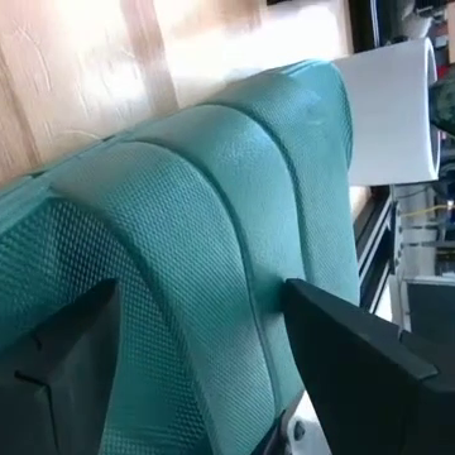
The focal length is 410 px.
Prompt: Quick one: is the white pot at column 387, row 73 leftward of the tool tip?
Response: no

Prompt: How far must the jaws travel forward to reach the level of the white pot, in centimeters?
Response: 18.4 centimetres

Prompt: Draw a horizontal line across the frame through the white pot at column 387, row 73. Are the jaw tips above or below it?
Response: below

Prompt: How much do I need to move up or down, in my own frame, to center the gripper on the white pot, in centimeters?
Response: up: 5.4 centimetres

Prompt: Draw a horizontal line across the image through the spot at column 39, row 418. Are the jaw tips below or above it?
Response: above

